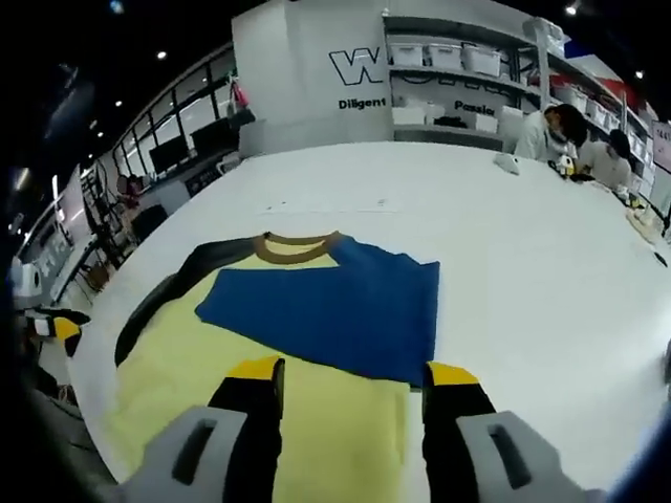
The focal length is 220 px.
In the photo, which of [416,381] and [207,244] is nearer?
[416,381]

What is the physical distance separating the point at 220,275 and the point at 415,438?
30.3 cm

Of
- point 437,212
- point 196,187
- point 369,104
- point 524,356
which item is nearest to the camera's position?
point 524,356

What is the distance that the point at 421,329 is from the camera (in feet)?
0.591

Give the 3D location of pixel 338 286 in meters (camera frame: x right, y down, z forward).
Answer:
(-0.010, 0.026, 0.238)

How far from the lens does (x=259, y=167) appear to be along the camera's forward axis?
77.5 centimetres

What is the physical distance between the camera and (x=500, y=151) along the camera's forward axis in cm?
175.6

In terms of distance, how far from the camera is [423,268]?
0.775 feet

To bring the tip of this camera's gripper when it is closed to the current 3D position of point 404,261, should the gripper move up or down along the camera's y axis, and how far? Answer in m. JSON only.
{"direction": "up", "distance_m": 0.056}

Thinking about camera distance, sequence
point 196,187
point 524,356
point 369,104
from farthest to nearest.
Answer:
point 369,104, point 196,187, point 524,356

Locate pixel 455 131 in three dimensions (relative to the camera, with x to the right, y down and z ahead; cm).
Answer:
(90.9, -109.8, 145.6)

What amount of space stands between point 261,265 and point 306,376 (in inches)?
6.76

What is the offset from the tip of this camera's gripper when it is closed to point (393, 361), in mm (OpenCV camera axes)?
(26, 24, 36)

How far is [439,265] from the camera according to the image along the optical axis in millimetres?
231

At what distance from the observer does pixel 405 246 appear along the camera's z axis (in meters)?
0.284

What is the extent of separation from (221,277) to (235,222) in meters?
0.179

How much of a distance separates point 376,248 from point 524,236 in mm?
249

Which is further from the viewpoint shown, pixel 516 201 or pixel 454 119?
pixel 454 119

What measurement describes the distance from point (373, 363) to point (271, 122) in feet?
8.714

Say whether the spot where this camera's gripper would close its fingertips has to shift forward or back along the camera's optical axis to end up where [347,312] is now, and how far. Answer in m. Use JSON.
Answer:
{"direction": "forward", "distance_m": 0.082}

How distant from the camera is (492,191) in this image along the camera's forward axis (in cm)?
39.5

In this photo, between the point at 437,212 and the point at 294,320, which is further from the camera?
the point at 437,212

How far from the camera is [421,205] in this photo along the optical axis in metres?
0.363

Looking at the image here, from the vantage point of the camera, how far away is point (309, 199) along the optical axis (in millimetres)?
437

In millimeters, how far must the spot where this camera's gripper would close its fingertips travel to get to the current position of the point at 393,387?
51

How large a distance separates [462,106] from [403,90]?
2.225 feet

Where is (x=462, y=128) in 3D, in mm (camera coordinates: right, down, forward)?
(982, -1138, 1436)
